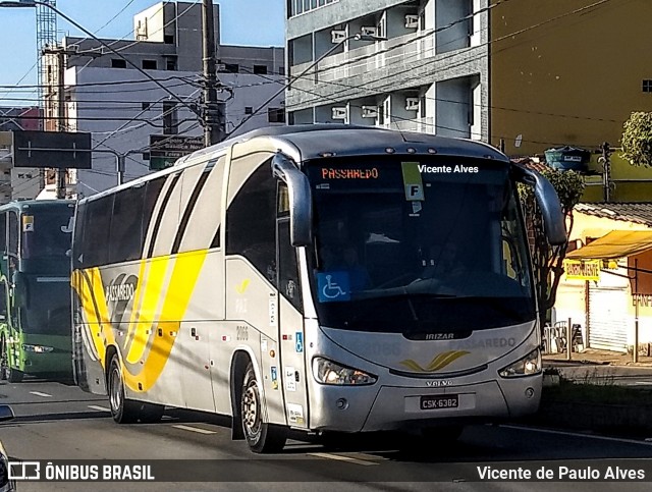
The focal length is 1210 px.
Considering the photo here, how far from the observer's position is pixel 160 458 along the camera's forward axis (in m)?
13.2

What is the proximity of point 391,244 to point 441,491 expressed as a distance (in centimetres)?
258

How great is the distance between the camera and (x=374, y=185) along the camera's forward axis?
12.1 metres

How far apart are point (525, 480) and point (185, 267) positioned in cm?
588

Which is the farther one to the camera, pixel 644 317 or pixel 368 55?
pixel 368 55

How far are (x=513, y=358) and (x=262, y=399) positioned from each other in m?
2.69

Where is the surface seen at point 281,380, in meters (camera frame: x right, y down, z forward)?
(-0.45, 1.36, 12.17)

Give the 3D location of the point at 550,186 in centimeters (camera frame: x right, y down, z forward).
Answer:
(231, -61, 1238)

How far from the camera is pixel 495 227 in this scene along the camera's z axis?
12305mm

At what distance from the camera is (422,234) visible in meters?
11.9

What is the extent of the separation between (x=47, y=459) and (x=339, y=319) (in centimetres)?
412

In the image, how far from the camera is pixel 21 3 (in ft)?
78.7

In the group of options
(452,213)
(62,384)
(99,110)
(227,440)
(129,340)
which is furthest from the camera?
(99,110)

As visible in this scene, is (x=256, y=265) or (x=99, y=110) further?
(x=99, y=110)

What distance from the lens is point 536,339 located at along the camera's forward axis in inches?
482

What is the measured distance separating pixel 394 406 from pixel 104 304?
9038 millimetres

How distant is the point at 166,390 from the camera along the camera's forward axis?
52.9 ft

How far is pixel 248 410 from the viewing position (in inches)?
524

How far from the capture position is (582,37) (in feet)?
141

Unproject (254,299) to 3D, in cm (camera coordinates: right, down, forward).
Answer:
(-77, 58, 1296)

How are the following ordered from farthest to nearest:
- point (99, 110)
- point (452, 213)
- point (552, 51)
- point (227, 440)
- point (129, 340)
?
point (99, 110) > point (552, 51) > point (129, 340) > point (227, 440) > point (452, 213)

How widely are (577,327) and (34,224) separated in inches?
556

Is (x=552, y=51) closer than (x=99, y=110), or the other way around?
(x=552, y=51)
